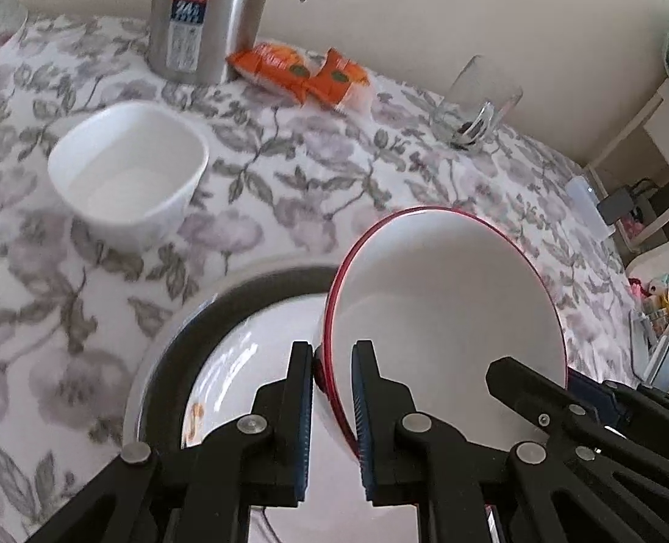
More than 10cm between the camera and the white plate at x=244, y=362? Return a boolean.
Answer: true
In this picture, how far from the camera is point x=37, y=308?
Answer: 20.3cm
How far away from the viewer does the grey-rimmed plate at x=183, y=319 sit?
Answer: 18.4cm
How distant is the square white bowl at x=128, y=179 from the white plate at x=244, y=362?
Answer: 19.2cm
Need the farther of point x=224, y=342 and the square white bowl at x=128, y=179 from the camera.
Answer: the square white bowl at x=128, y=179
